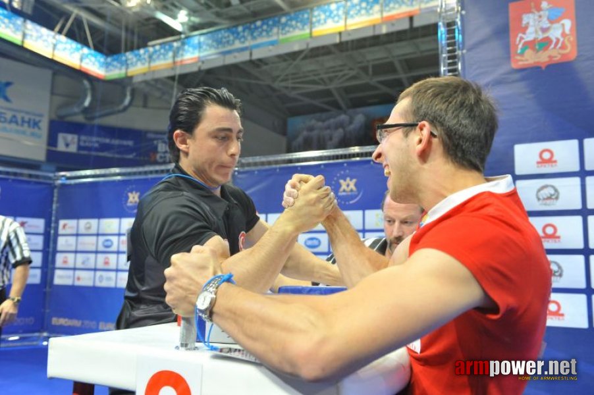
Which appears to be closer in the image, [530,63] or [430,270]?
[430,270]

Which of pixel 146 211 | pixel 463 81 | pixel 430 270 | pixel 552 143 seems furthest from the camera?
pixel 552 143

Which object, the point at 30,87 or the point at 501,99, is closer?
the point at 501,99

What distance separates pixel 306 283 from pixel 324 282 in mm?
675

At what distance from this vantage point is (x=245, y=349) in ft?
2.69

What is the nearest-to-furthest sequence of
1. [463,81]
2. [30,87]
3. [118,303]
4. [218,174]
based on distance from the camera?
[463,81], [218,174], [118,303], [30,87]

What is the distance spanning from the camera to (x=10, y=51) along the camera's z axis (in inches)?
313

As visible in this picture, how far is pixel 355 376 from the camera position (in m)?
0.77

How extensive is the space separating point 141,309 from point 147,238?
28 centimetres

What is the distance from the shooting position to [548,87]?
2879 millimetres

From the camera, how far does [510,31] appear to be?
2.99m

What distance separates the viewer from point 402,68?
11141 millimetres

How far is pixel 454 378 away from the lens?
0.91 metres

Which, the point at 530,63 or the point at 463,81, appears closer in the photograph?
the point at 463,81

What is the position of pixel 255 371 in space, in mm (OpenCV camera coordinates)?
(-75, 317, 781)

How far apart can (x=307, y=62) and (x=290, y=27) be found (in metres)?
3.12

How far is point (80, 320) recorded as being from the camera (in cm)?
582

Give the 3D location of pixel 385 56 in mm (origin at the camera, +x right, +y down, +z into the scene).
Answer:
(2147, -3423, 10391)

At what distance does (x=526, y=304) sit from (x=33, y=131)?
1087cm

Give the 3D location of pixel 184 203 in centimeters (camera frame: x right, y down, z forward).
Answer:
(-42, 2, 159)

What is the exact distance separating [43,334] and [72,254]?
45.6 inches

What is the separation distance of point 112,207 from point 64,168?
17.0 feet

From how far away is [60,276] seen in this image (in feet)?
20.0
